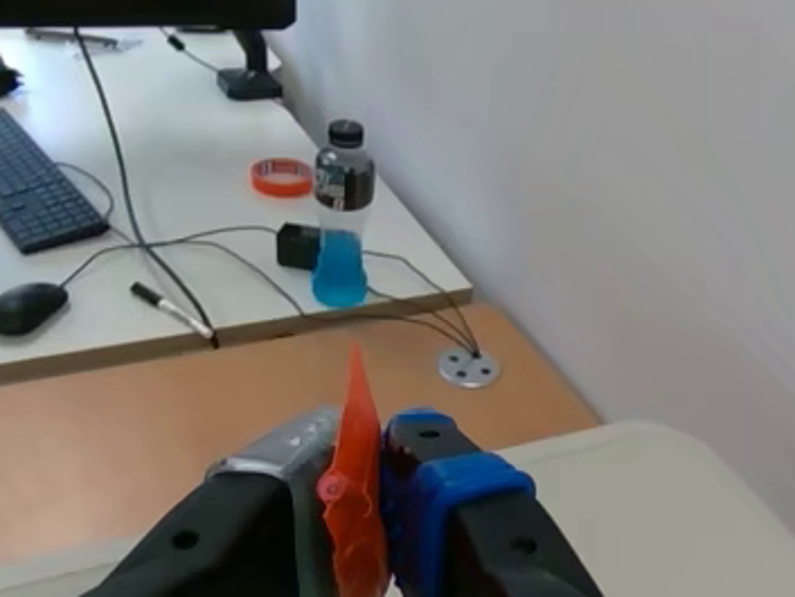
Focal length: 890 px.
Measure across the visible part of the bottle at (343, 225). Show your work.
True size ~ 22.9 cm
Edge pixels: (342, 307), (346, 120)
Size in pixels = sqrt((346 - 342)**2 + (307 - 120)**2) = 187 px
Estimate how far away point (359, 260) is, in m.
1.089
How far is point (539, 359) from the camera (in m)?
1.077
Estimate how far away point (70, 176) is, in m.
1.241
